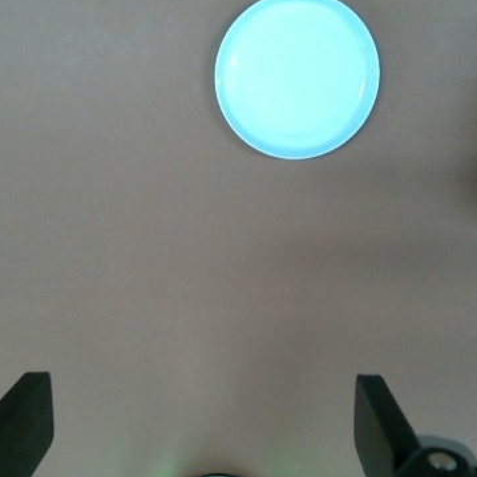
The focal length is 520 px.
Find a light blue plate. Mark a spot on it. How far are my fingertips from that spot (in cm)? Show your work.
Where the fingertips would meet: at (203, 403), depth: about 16.4 cm
Light blue plate: at (298, 60), depth: about 58.8 cm
Ahead = object depth - fingertip depth = 58.8 - 16.4 = 42.4 cm
Right of the fingertips: about 8.2 cm
Down from the fingertips: about -23.2 cm
Total distance = sqrt(ahead^2 + right^2 + down^2) = sqrt(42.4^2 + 8.2^2 + (-23.2)^2) = 49.0 cm
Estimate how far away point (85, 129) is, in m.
0.619
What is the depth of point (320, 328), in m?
0.668
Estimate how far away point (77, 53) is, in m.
0.600
